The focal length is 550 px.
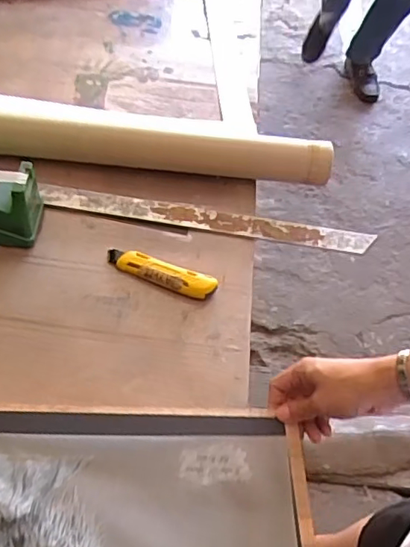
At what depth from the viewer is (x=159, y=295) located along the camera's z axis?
2.276 ft

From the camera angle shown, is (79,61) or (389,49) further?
(389,49)

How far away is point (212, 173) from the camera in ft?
2.695

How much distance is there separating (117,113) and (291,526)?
2.032 ft

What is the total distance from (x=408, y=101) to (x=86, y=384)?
2241 millimetres

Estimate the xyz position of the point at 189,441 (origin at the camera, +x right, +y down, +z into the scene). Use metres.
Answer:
(-0.016, 0.172, 0.566)

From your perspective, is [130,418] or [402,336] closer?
[130,418]

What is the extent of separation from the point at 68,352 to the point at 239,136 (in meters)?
0.469

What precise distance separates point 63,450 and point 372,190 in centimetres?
171.6

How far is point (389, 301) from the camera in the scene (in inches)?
68.15

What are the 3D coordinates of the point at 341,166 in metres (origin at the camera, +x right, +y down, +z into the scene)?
(0.502, -0.396, 2.094)

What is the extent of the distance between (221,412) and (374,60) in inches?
84.74

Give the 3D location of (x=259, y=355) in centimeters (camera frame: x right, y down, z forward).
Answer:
(15.0, 23.1, 156.9)

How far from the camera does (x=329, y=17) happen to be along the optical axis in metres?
2.318

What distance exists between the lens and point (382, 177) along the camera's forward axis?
207.7cm

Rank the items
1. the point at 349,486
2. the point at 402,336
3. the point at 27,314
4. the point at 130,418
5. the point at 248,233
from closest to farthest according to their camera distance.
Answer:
the point at 130,418 < the point at 27,314 < the point at 248,233 < the point at 349,486 < the point at 402,336

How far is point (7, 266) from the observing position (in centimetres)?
69.5

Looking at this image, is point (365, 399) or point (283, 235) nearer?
point (365, 399)

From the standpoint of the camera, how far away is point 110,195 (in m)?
0.778

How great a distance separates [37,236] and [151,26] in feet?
1.868

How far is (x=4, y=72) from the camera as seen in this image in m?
0.932

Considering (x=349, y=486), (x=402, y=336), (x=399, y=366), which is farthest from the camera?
(x=402, y=336)

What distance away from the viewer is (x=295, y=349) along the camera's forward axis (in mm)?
1593
